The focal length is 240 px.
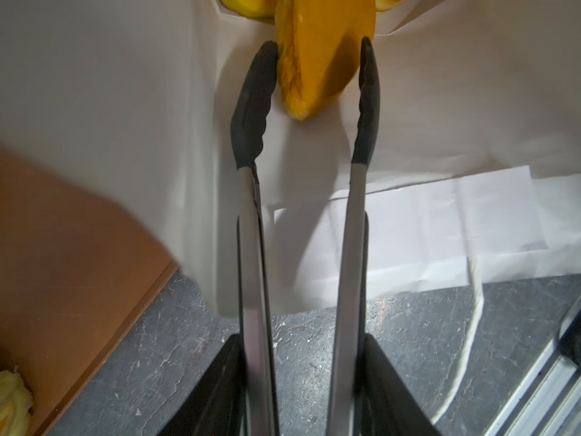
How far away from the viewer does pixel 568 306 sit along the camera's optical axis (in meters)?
0.23

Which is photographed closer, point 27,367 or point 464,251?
point 464,251

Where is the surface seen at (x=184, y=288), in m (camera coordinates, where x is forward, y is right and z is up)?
(0.230, -0.097, -0.060)

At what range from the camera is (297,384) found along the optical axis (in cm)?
23.4

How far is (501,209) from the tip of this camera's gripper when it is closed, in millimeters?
118

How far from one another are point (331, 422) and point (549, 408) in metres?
0.32

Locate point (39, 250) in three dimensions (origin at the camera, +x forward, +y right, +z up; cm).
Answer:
(22.4, -21.9, -2.6)

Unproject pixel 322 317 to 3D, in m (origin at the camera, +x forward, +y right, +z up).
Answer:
(0.232, 0.031, -0.087)

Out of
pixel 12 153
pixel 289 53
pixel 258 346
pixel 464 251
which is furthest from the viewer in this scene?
pixel 12 153

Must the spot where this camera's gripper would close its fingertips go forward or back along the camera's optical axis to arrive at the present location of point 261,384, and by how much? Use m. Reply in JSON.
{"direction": "back", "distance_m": 0.017}

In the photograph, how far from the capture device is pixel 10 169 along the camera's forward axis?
0.22 meters

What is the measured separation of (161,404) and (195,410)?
0.23 m

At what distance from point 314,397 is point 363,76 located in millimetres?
254

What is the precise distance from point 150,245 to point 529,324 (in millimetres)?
371

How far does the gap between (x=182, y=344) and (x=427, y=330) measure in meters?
0.23

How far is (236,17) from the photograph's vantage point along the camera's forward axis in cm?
18.0

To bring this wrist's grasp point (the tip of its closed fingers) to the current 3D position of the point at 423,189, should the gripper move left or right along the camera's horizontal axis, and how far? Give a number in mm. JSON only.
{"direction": "right", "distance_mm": 67}

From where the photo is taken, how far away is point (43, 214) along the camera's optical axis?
0.729 ft

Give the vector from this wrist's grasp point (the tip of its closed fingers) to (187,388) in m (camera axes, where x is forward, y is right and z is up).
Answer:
(0.139, -0.098, -0.099)

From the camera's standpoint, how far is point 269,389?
0.08 m

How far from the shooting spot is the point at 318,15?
137mm

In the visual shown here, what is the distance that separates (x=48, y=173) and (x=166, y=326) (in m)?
0.16

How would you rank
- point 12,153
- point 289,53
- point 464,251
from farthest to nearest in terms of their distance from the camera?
point 12,153, point 289,53, point 464,251

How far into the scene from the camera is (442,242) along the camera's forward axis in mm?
121

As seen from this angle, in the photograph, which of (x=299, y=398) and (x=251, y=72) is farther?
(x=299, y=398)

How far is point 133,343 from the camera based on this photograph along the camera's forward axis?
232mm

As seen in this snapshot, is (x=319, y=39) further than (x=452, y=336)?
No
